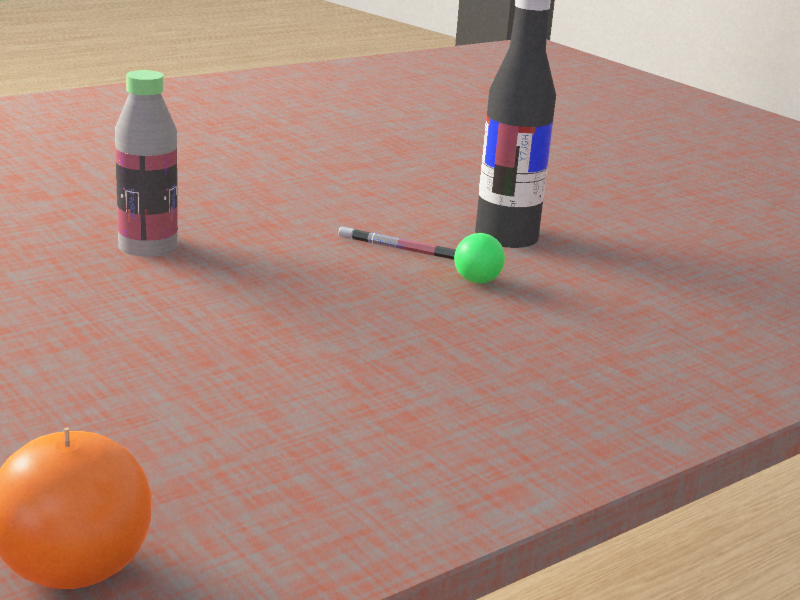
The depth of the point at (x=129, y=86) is 1.004 metres.
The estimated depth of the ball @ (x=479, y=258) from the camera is 1.021 metres.
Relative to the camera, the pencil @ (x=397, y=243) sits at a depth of 1.101 metres.
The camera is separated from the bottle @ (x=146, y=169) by 1.018 metres.
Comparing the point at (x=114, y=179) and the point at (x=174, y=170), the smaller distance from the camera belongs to the point at (x=174, y=170).
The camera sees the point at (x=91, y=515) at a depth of 0.610 metres.
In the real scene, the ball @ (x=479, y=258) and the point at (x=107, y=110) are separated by 0.606 metres, point to point.
